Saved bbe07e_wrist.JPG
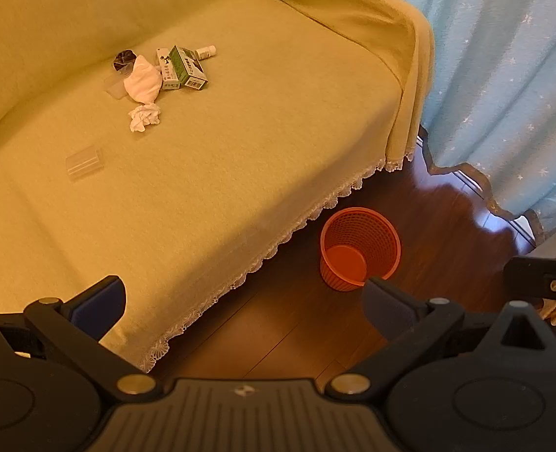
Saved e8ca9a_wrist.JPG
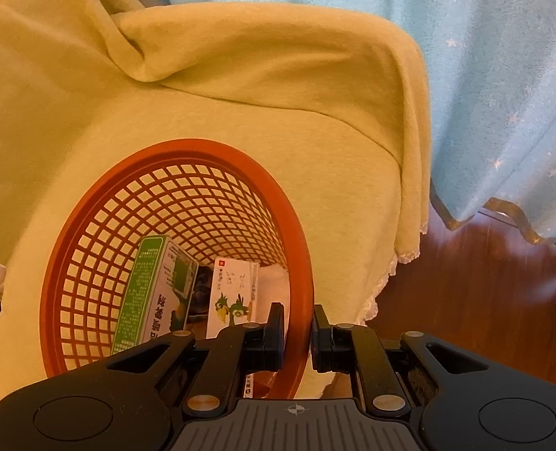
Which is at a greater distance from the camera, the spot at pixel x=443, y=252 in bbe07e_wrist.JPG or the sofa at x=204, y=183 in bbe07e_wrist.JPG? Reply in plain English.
Measured from the camera, the farther of the spot at pixel x=443, y=252 in bbe07e_wrist.JPG and the sofa at x=204, y=183 in bbe07e_wrist.JPG is the spot at pixel x=443, y=252 in bbe07e_wrist.JPG.
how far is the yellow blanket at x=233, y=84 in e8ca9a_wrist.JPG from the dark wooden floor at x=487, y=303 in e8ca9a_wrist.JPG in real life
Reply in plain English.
Measured in 3D, the distance from the dark wooden floor at x=487, y=303 in e8ca9a_wrist.JPG to the yellow blanket at x=233, y=84 in e8ca9a_wrist.JPG is 798 mm.
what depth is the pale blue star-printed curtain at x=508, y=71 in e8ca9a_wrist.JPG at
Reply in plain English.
The camera sees the pale blue star-printed curtain at x=508, y=71 in e8ca9a_wrist.JPG at a depth of 364 mm.
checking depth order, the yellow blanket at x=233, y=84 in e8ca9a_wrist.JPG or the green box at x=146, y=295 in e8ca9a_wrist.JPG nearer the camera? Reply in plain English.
Looking at the yellow blanket at x=233, y=84 in e8ca9a_wrist.JPG and the green box at x=146, y=295 in e8ca9a_wrist.JPG, what sits nearer the lens is the green box.
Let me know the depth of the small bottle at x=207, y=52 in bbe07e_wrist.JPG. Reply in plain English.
Along the camera's viewing axis, the small bottle at x=207, y=52 in bbe07e_wrist.JPG is 786 mm out.
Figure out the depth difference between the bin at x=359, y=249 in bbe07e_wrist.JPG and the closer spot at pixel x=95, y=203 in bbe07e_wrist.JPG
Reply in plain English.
Behind the spot at pixel x=95, y=203 in bbe07e_wrist.JPG, at a greater camera distance, sits the bin at x=359, y=249 in bbe07e_wrist.JPG, by 416 mm.
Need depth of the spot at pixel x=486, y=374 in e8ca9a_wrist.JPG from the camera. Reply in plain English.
From the lens, the spot at pixel x=486, y=374 in e8ca9a_wrist.JPG is about 57 mm away.
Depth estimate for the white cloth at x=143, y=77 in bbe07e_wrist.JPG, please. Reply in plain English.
The white cloth at x=143, y=77 in bbe07e_wrist.JPG appears at a camera distance of 689 mm.
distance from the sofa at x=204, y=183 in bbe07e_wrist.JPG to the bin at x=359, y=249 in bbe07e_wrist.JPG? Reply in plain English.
The distance separating the sofa at x=204, y=183 in bbe07e_wrist.JPG and the bin at x=359, y=249 in bbe07e_wrist.JPG is roughly 547 mm.
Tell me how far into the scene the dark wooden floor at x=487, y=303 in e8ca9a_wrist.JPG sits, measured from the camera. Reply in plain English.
From the lens, the dark wooden floor at x=487, y=303 in e8ca9a_wrist.JPG is about 697 mm away.
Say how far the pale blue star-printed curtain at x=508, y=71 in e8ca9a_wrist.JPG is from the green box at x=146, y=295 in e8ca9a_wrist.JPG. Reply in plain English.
The pale blue star-printed curtain at x=508, y=71 in e8ca9a_wrist.JPG and the green box at x=146, y=295 in e8ca9a_wrist.JPG sit about 571 mm from each other.
